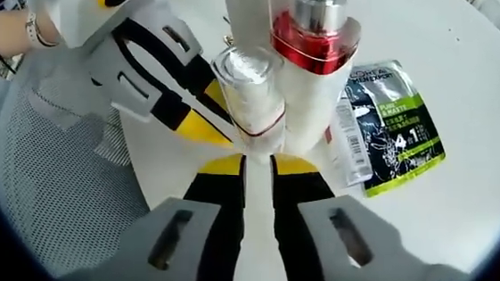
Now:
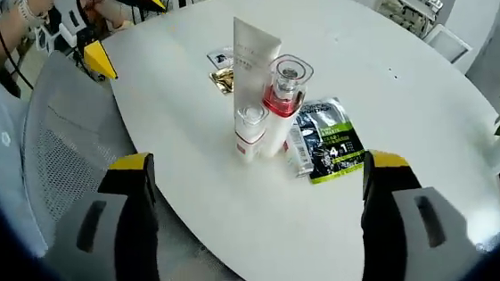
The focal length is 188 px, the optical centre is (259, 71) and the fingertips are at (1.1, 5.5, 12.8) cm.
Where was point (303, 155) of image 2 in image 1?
[357, 152]
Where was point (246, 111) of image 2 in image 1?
[233, 62]
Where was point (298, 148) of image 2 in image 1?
[349, 139]
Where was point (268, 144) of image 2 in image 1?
[296, 136]
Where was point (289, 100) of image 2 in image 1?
[326, 31]
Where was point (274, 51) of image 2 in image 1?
out of view
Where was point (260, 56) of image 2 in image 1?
out of view
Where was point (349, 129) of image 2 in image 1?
[419, 106]
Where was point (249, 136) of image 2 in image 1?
[251, 119]
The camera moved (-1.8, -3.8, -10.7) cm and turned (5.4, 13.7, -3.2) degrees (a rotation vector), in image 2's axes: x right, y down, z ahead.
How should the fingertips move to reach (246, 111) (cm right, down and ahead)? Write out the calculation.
Same point in image 1: (233, 62)
Lens distortion: small
With the camera's turn undone = (233, 62) rotated by (-5.4, -13.7, 3.2) degrees = (185, 77)
Parallax in x = 185 - 246 = -61 px
Pixels from centre = 185 - 259 = -74 px
Depth = (focal length * move right - pixels from centre * move ahead) / parallax = (188 * (-1.8) - (-74) * (-10.7)) / (-61) = (-338.4 - 791.8) / (-61) = -1130.2 / (-61) = 18.5 cm
Right of the camera ≈ -1.3 cm
Down from the camera ≈ 4.1 cm
Offset = (right, down, depth) - fingertips = (-1.3, 4.1, 18.5) - (1.1, 5.5, 12.8) = (-2.4, -1.4, 5.7) cm
Between the fingers? no
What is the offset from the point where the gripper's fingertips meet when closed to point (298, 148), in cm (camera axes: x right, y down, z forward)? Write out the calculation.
Same point in image 1: (349, 139)
Lens distortion: too large to triangulate
Depth by eye ≈ 25.2 cm
Right of the camera ≈ 5.5 cm
Down from the camera ≈ 11.2 cm
Offset = (right, down, depth) - fingertips = (5.5, 11.2, 25.2) - (1.1, 5.5, 12.8) = (4.4, 5.7, 12.4) cm
Between the fingers? no
